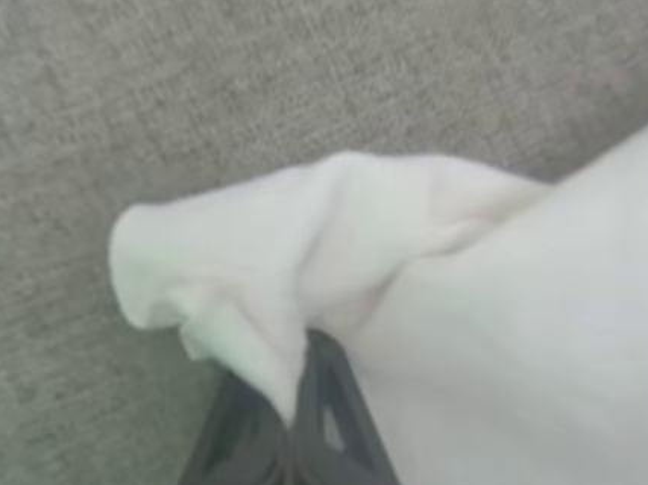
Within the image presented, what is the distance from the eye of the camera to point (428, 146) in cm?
10.2

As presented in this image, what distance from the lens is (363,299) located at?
9.6 centimetres

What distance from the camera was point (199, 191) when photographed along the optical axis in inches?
3.76

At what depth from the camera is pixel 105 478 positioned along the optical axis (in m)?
0.087

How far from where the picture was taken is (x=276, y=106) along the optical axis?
0.100 metres

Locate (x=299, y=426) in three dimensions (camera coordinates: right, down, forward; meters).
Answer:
(-0.003, 0.021, 0.081)

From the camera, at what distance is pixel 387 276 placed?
0.313 feet

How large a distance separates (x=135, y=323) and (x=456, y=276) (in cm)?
4.0

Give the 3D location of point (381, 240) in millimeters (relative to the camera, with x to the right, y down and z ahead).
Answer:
(7, 0, 95)

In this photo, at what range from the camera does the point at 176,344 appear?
9.2cm

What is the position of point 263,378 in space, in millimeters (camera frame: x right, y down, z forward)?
(-7, 16, 86)

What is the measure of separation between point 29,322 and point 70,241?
1.1 centimetres

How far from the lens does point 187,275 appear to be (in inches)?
3.57

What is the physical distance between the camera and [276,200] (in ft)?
0.306

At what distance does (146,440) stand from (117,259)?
22mm
